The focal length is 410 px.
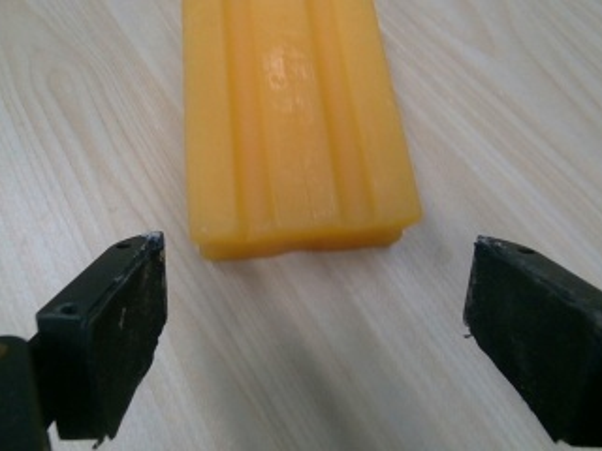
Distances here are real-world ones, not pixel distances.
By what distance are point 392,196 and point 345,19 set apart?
69 millimetres

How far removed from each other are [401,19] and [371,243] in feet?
0.360

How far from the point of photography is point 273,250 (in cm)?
13.8

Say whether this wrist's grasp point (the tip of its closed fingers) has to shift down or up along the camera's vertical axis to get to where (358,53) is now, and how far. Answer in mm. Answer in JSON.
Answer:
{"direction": "up", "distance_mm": 66}

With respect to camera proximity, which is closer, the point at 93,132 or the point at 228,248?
the point at 228,248

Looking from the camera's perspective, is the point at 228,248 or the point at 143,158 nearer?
the point at 228,248

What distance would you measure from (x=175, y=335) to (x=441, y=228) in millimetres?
104

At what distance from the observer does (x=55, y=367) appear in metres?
0.060

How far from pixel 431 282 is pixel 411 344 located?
2.4 centimetres

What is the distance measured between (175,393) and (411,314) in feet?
0.278

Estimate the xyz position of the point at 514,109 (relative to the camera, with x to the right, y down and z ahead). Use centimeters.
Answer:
(8.9, -4.8, 17.5)

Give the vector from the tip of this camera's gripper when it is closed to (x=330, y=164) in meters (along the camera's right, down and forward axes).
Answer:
(0.007, -0.026, 0.017)

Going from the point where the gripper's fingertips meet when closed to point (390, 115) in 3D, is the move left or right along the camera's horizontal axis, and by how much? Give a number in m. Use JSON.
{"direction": "right", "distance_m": 0.027}

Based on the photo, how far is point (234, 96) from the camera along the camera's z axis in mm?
134

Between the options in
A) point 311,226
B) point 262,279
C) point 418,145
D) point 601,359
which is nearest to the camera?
point 601,359

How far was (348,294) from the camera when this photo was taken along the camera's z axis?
147 millimetres

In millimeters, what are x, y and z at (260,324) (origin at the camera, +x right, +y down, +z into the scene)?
(-14, 34, 142)

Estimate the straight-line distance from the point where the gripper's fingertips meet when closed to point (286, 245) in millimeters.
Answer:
22

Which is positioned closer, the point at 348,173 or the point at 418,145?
the point at 348,173

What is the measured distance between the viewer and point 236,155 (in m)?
0.128

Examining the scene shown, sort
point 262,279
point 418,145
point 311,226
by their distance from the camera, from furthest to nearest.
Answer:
point 418,145, point 262,279, point 311,226

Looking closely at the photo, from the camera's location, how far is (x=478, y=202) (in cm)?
16.1

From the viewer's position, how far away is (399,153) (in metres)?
0.134

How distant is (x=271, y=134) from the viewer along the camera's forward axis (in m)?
0.131

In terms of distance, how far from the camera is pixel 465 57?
7.17 inches

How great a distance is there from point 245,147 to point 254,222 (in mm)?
25

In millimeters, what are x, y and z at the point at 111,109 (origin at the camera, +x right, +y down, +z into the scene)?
(-78, -48, 163)
